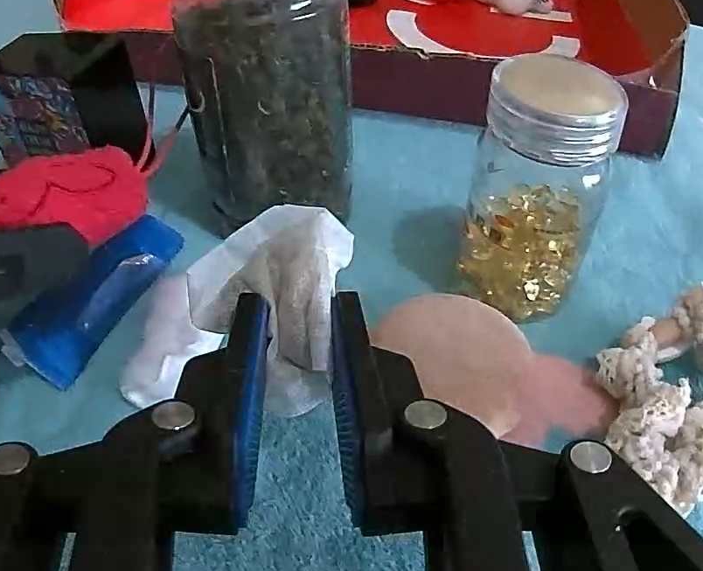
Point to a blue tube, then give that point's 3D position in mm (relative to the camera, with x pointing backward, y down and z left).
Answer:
(98, 297), at (-170, 7, 85)

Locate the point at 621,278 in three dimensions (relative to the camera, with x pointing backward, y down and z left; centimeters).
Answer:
(-18.8, 0.2, -10.2)

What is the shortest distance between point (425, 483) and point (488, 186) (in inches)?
3.98

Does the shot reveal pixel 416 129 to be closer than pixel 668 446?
No

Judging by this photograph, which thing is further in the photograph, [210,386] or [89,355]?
[89,355]

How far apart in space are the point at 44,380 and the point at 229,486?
120 millimetres

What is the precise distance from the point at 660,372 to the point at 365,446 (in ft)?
0.364

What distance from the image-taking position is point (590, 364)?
0.165m

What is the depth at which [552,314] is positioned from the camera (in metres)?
0.180

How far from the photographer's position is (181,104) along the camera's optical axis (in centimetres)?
27.7

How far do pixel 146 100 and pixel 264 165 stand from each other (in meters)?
0.156

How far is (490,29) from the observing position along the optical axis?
332 mm

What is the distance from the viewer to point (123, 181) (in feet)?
0.474

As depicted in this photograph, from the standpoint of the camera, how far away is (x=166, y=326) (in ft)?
0.519

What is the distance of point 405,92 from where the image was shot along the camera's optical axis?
24.8 cm

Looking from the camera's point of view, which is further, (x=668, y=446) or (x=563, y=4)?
(x=563, y=4)

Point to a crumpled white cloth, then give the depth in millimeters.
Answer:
(299, 262), 128 millimeters

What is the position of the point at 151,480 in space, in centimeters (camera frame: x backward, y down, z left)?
(-6.8, 2.8, 2.6)

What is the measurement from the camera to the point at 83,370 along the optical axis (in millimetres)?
165
